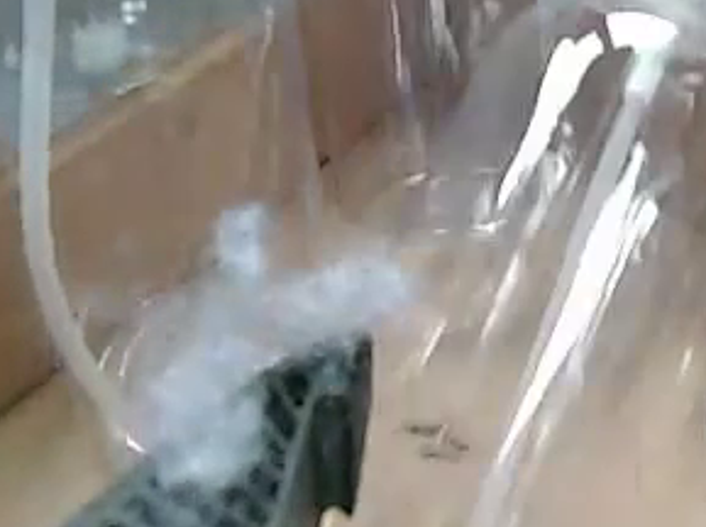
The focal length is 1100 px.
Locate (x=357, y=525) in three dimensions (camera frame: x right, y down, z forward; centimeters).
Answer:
(0.1, 3.9, 16.9)

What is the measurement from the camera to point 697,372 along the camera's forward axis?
179 millimetres

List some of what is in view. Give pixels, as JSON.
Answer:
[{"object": "tilted bottle", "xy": [636, 128]}]

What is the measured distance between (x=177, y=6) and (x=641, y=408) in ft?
0.334

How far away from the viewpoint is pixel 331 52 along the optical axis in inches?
7.82

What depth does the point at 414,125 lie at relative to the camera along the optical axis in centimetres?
21.0

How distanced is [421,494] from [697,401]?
0.047 m

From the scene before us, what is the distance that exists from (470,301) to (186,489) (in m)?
0.096

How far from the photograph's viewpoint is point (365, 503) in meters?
0.171

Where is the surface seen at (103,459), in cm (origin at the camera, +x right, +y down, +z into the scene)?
(-3.8, 3.0, 17.8)

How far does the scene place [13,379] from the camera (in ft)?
0.601

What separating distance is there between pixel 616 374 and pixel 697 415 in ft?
0.047

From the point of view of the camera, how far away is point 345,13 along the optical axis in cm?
19.4

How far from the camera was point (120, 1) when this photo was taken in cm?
11.5

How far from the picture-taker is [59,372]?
188mm
